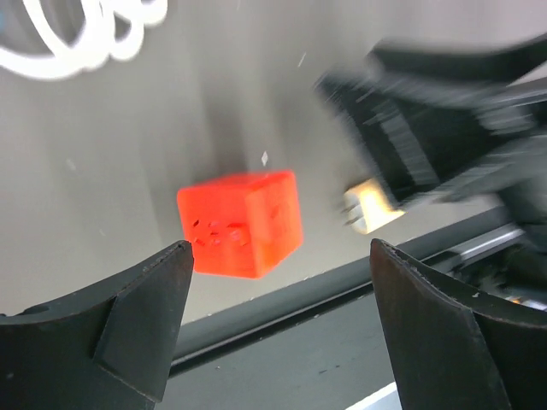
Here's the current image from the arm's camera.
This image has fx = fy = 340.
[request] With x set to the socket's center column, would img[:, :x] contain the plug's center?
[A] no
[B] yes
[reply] [A] no
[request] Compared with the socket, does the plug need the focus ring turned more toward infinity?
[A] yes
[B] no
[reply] [A] yes
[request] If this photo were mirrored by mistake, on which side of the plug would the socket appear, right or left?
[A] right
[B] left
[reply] [A] right
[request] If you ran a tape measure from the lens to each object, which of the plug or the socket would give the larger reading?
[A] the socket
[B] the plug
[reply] [B] the plug
